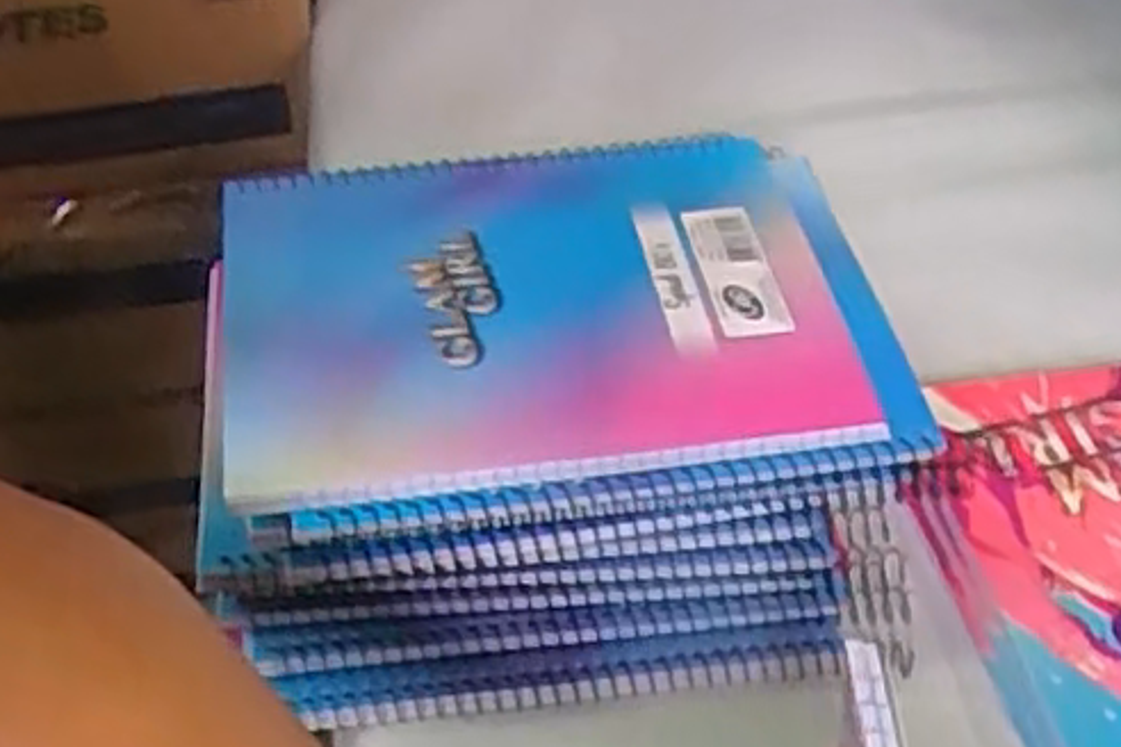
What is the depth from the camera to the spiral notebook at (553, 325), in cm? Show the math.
Opposite edges: (219, 367), (854, 304)
True size across the view ≈ 20.9 cm
Apparent size = √((854 − 219)² + (367 − 304)²) = 638 px
Focal length ≈ 1380 px
Distance = focal length × true size / apparent size = 1380 × 20.9 / 638 = 45.2 cm
